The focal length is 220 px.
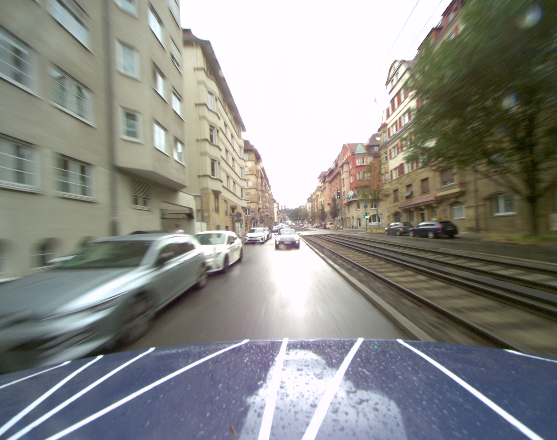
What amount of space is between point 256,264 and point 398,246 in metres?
10.3

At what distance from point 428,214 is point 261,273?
2454 centimetres

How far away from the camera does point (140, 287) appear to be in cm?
335

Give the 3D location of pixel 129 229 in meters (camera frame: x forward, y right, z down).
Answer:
(9.72, -6.36, 0.43)

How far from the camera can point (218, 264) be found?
7.13 meters

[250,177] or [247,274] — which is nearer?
[247,274]

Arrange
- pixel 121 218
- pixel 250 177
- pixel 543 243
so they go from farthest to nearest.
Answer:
1. pixel 250 177
2. pixel 543 243
3. pixel 121 218

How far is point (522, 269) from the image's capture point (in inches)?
264

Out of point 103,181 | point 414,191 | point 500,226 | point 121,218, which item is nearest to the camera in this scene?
point 103,181

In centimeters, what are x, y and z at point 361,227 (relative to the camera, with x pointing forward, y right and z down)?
(5147, 1951, 173)

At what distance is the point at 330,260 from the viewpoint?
33.5ft

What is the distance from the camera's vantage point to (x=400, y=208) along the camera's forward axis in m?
29.6

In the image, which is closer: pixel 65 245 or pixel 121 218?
pixel 65 245

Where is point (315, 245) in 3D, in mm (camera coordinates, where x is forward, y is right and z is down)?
(18581, 3144, 2149)

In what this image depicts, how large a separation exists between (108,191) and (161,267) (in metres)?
6.94

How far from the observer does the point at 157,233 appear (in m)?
10.4

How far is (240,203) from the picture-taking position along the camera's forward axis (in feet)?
108

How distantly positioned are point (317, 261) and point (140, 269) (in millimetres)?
8092

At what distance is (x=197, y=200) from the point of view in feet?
65.0

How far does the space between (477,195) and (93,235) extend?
25.6 m

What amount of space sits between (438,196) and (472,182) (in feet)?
12.7

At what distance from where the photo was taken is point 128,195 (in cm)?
981
